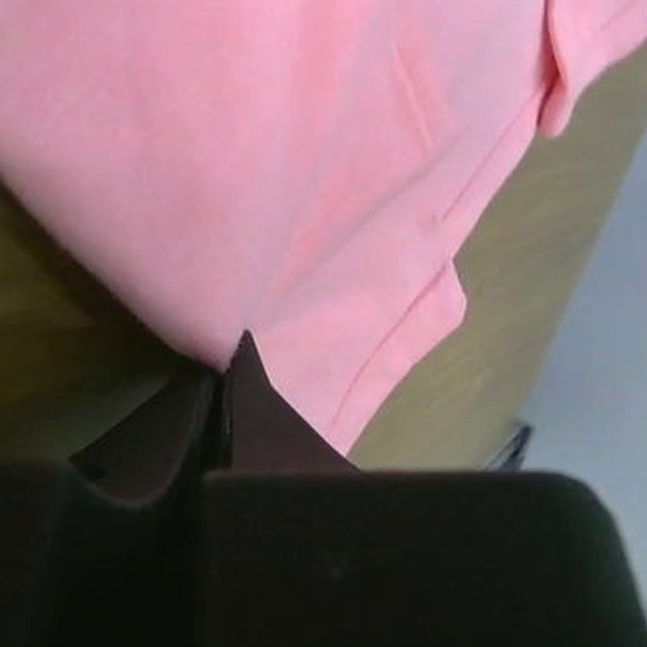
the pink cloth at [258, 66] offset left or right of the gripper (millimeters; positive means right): 7
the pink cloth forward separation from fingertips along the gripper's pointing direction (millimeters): 19
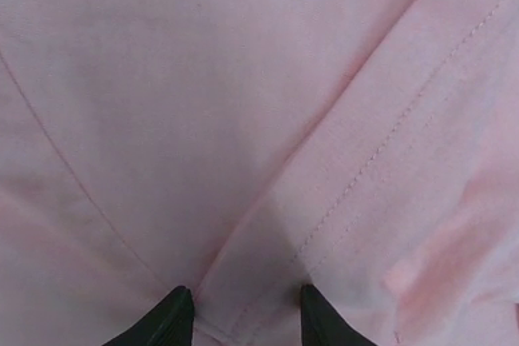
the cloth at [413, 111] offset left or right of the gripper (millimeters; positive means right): 48
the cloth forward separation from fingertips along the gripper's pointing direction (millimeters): 41
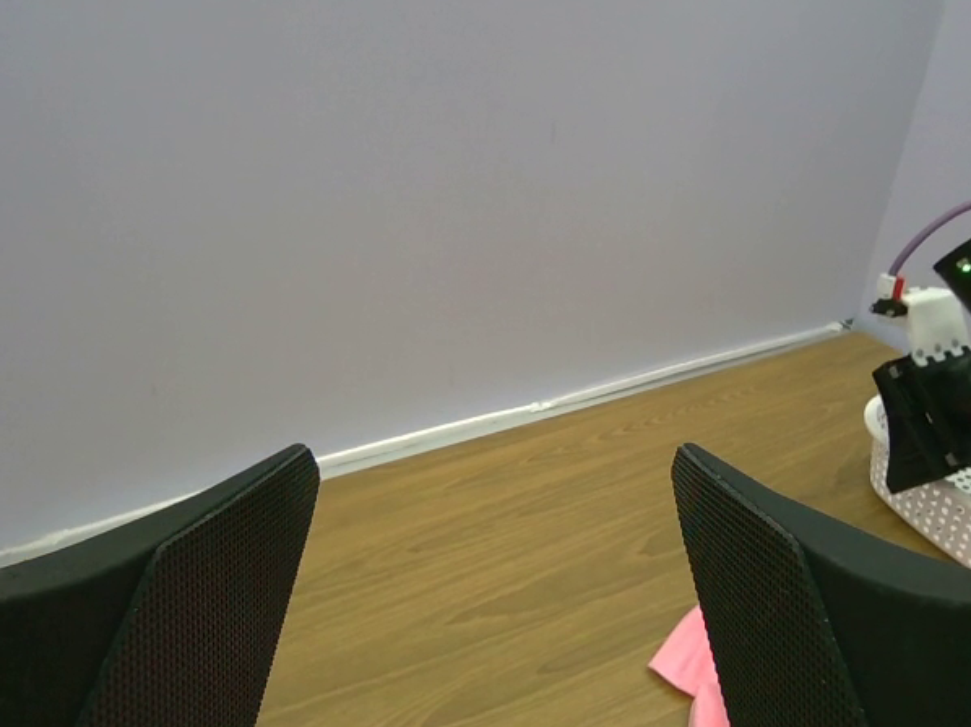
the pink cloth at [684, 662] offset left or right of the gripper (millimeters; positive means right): 135
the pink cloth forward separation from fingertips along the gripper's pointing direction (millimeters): 57
